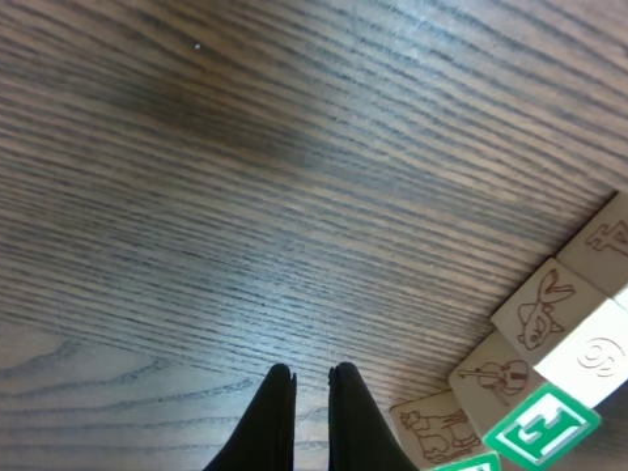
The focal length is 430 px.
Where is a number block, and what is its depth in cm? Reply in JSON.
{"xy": [533, 423], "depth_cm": 13.6}
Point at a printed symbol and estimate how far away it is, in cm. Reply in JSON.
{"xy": [538, 322], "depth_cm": 13.6}
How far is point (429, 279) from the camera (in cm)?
14.8
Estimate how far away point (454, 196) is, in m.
0.137
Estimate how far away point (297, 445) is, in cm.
17.3
